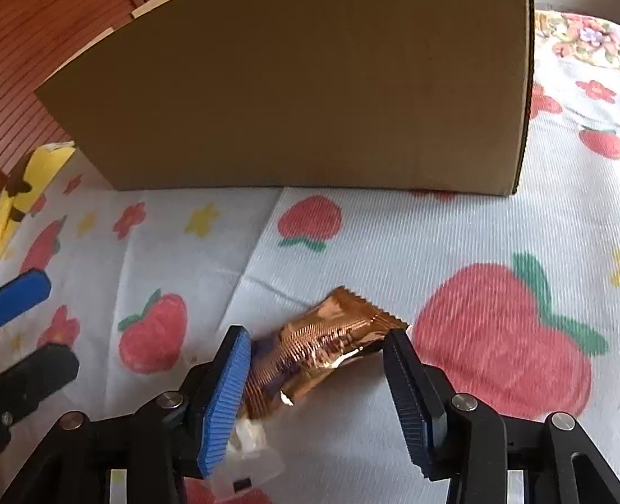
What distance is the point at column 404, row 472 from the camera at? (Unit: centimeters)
The camera is 9.8 centimeters from the point at column 404, row 472.
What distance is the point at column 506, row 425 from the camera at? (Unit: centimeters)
The camera is 6.9 centimeters from the point at column 506, row 425.
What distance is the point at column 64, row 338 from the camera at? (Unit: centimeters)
The camera is 18.8 centimeters from the point at column 64, row 338.
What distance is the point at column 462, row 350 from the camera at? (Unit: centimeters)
The camera is 11.7 centimeters from the point at column 462, row 350.
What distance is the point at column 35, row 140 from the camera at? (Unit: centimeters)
The camera is 60.3 centimeters from the point at column 35, row 140.
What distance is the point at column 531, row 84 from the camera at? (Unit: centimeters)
The camera is 9.7 centimeters from the point at column 531, row 84.
